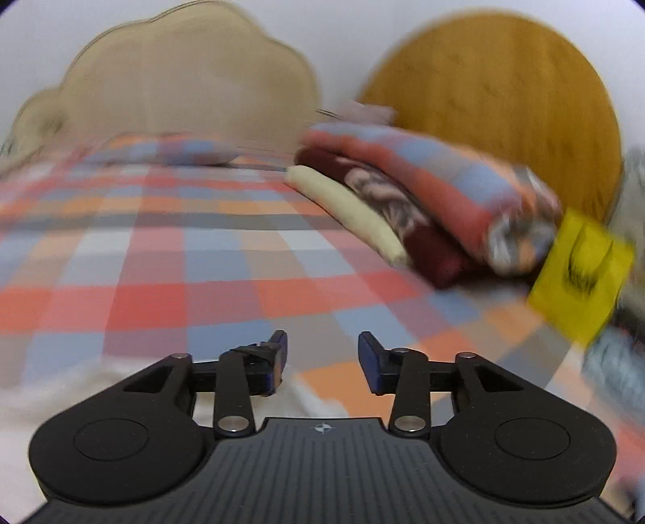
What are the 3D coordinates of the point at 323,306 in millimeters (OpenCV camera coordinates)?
(-3, 65, 438)

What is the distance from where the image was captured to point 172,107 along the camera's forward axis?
1147 mm

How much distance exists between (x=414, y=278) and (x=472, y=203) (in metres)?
0.193

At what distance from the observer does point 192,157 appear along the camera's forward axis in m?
0.990

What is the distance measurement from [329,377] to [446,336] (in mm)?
222

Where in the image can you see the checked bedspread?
(182, 262)

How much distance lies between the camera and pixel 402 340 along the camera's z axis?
408 mm

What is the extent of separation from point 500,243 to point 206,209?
0.644 meters

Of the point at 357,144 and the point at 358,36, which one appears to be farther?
the point at 358,36

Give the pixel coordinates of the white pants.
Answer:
(81, 387)

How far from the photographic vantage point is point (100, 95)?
923mm

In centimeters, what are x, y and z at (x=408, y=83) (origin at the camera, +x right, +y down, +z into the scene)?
(39.7, -86.1, 122.3)

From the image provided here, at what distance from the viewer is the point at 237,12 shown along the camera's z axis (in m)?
1.006

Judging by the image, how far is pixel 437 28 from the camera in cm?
104.3

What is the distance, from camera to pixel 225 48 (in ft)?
3.610

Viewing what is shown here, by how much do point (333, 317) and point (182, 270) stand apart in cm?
23.8

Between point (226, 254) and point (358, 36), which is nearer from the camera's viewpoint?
point (226, 254)

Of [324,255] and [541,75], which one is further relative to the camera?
[541,75]

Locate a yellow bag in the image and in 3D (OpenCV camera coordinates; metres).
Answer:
[581,274], at (0.581, 0.028, 0.499)

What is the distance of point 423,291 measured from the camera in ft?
1.819
